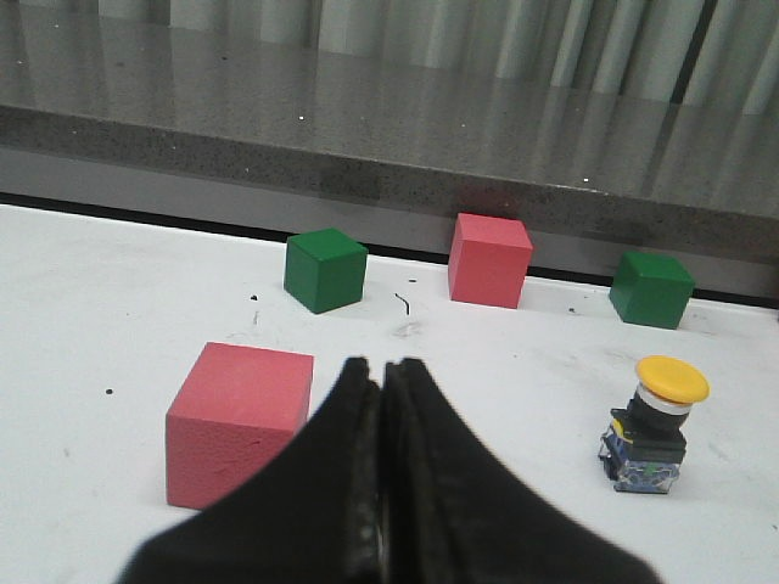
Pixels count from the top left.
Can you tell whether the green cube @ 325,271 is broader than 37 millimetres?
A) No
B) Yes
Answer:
B
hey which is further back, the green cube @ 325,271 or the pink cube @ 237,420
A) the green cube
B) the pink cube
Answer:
A
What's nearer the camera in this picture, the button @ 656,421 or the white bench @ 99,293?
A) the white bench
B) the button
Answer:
B
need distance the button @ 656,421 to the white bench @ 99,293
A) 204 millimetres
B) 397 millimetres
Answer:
B
